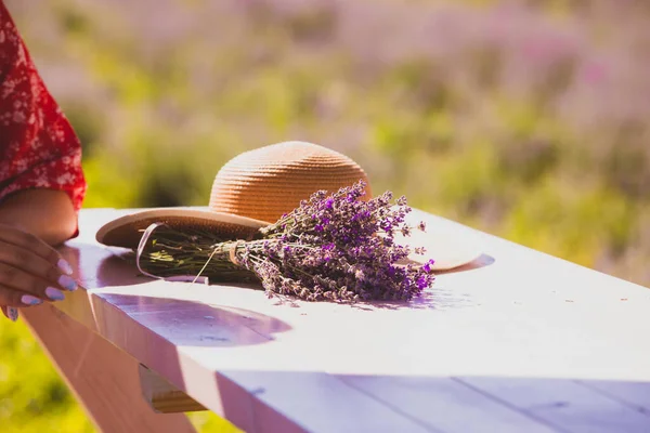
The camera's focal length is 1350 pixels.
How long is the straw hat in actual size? 0.41m
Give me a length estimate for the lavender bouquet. 0.27m
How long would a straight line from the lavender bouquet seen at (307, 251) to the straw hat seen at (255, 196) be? 0.20m
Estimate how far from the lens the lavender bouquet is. 1.29m
